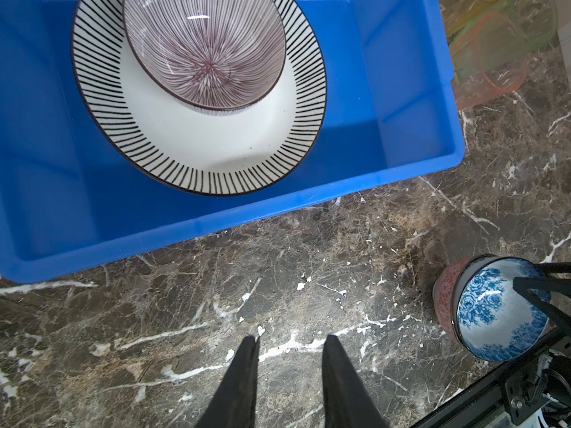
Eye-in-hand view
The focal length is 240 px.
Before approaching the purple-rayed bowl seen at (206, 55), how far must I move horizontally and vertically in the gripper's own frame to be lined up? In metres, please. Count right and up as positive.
(-0.071, 0.110)
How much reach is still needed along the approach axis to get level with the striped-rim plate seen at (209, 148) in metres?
0.167
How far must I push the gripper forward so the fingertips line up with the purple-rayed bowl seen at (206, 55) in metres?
0.191
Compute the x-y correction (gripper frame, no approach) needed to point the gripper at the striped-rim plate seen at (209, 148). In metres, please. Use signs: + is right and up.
(-0.073, 0.038)
